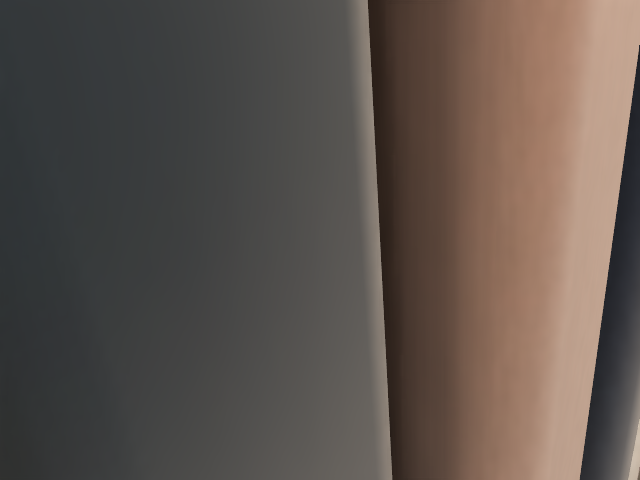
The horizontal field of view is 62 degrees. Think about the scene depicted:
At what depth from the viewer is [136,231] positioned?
93mm

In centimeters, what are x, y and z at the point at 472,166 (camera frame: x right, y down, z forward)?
(5.4, -2.6, 18.9)

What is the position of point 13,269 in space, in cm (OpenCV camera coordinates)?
(-4.6, 0.4, 8.0)

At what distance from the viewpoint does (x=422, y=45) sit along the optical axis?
0.591 ft

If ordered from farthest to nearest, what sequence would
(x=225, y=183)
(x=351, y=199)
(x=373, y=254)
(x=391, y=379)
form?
(x=391, y=379)
(x=373, y=254)
(x=351, y=199)
(x=225, y=183)

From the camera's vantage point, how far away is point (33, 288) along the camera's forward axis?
8.2 cm

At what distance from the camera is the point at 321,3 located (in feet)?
0.41

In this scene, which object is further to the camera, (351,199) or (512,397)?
(512,397)

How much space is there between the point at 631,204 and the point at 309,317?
0.31 metres

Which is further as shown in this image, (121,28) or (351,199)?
(351,199)

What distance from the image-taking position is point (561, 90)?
0.588ft

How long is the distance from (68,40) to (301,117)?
0.06m

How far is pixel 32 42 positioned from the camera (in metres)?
0.07

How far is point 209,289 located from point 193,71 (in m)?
0.04

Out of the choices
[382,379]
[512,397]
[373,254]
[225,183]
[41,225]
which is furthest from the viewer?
[512,397]

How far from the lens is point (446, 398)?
23.4 cm

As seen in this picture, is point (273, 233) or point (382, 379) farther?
point (382, 379)

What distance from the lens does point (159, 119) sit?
9.3 centimetres

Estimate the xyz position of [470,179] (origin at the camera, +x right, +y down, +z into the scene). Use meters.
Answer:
(0.054, -0.022, 0.191)

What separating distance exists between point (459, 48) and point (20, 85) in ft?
0.46

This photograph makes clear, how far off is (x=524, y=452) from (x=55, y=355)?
0.724 ft

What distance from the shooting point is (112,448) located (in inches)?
3.87
